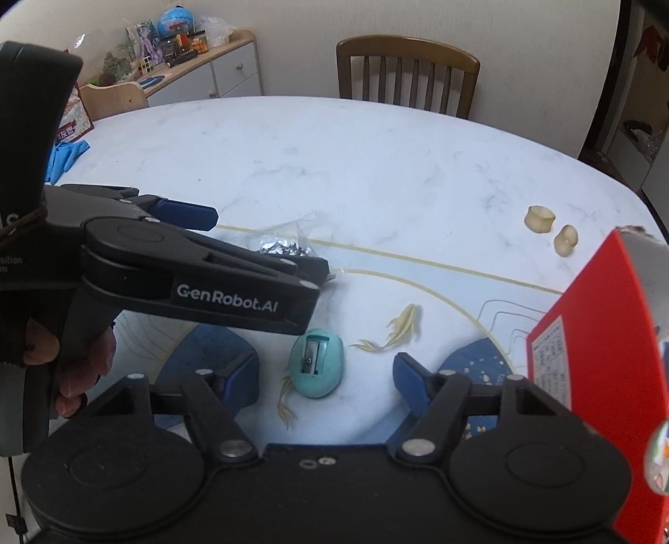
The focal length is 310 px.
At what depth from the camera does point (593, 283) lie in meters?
0.113

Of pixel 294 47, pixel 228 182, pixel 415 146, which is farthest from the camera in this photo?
pixel 294 47

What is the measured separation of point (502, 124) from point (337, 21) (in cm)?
68.4

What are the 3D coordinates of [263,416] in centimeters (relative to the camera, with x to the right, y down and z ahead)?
(-3.7, 7.5, 16.7)

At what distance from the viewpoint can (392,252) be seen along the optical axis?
236 millimetres

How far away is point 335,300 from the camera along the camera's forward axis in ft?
0.697

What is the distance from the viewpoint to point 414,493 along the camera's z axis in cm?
4.5

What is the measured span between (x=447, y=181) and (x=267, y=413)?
26.8 cm

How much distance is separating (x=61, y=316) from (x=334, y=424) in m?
0.146

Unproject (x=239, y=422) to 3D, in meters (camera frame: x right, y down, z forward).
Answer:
(-0.052, 0.079, 0.165)

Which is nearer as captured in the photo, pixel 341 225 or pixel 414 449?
pixel 414 449

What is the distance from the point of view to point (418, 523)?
0.125 feet

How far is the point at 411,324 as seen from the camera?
0.654 feet

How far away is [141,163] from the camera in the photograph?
35.1 centimetres

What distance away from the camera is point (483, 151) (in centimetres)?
32.9

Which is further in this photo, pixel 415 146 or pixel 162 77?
pixel 162 77

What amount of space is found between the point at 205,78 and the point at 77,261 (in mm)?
889

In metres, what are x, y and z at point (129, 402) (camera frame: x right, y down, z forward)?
(-0.055, 0.032, 0.069)

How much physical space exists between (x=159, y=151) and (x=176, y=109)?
182 millimetres

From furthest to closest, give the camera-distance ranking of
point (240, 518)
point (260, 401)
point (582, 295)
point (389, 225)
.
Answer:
point (389, 225) → point (260, 401) → point (582, 295) → point (240, 518)

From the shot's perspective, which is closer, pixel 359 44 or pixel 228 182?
pixel 228 182

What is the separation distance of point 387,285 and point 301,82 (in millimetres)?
1079

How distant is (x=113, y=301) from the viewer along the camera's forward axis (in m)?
0.078
